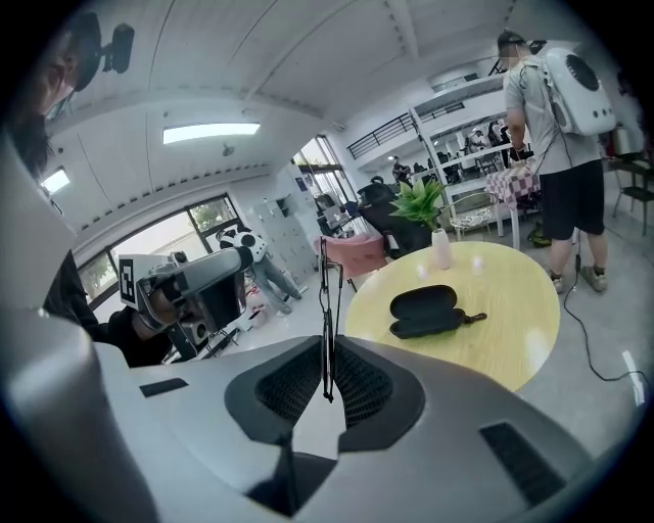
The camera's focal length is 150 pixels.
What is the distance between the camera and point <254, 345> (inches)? I'd estimate 74.8 in.
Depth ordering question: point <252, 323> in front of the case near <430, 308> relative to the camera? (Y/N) N
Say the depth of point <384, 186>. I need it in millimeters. 1162 mm from the camera.
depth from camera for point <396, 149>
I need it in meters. About 6.125 m from the camera.
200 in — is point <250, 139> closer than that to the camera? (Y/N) Y
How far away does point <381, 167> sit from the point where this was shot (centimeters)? Approximately 760.1 cm.
